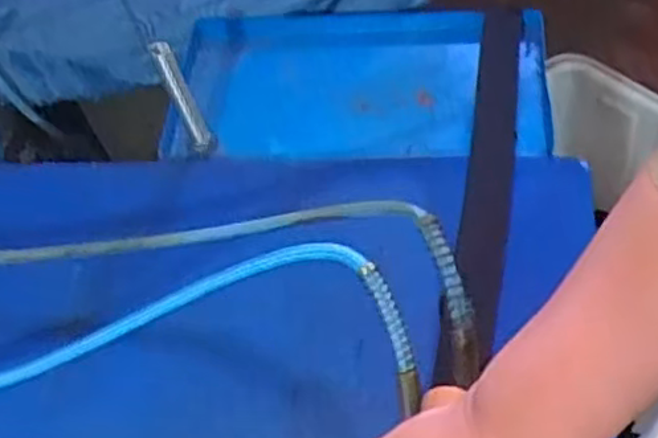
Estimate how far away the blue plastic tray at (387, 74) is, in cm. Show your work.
Endpoints: (187, 87), (546, 80)
True size ≈ 32.5 cm
Size in pixels = sqrt((546 - 187)^2 + (87 - 80)^2) = 359 px
Focal length ≈ 820 px
Depth = focal length * true size / size in pixels = 820 * 32.5 / 359 = 74.2 cm
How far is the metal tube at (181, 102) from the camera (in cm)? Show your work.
Endpoints: (156, 41), (208, 154)
True size ≈ 10.3 cm
Size in pixels = sqrt((208 - 156)^2 + (154 - 41)^2) = 124 px
Depth = focal length * true size / size in pixels = 820 * 10.3 / 124 = 68.1 cm
